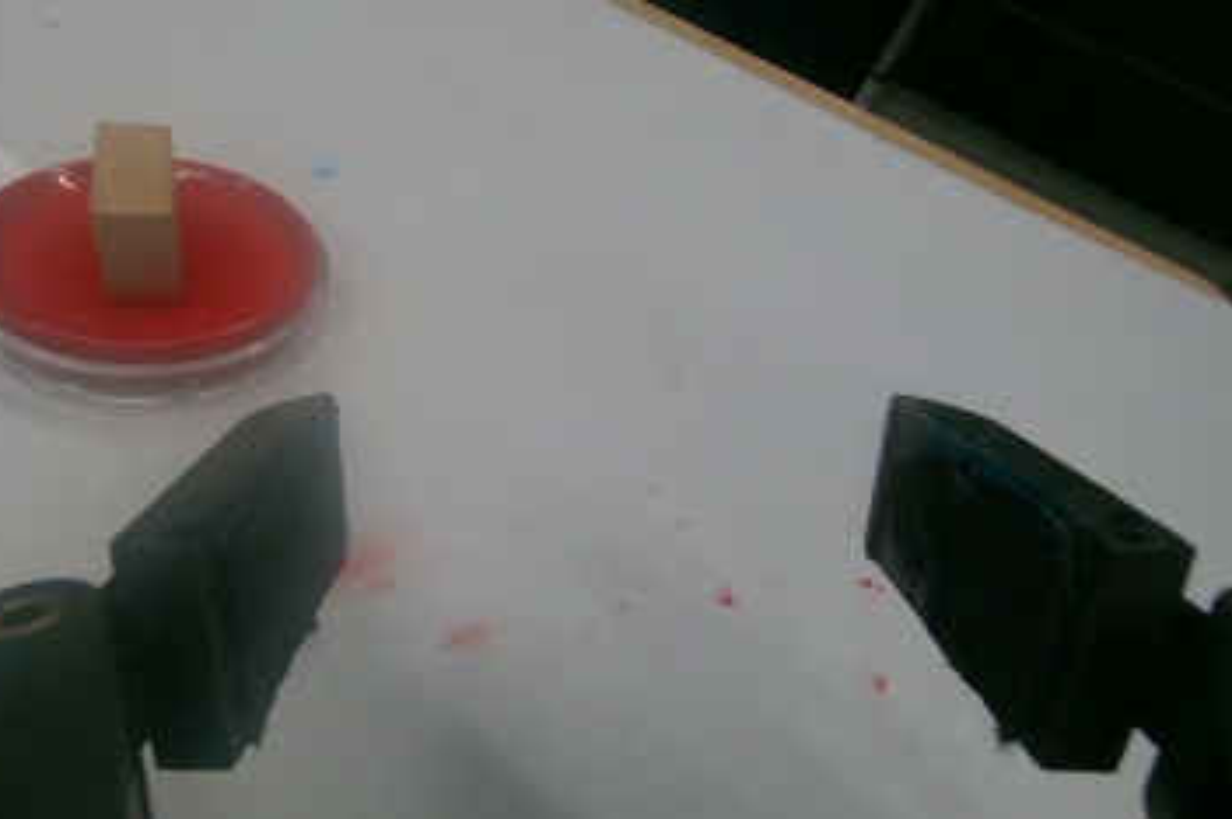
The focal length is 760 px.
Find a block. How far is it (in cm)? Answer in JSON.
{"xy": [134, 208], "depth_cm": 15.2}
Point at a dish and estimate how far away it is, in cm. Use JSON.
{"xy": [250, 267], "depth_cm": 18.3}
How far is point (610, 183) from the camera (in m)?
0.291
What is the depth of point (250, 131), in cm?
25.1
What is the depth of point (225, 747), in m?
0.068
